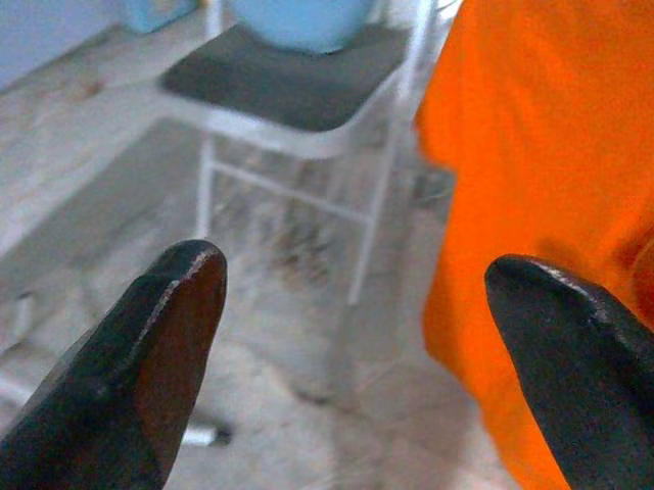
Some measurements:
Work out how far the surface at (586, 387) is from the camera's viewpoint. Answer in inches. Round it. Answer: Roughly 3 in from the viewpoint.
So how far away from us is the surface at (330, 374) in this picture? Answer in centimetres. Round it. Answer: Approximately 81 cm.
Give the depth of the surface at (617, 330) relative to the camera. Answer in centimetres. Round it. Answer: It's about 7 cm away.
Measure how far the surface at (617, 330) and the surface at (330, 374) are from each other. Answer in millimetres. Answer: approx 784 mm
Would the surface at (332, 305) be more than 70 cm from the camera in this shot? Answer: Yes.
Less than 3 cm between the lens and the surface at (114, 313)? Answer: No.
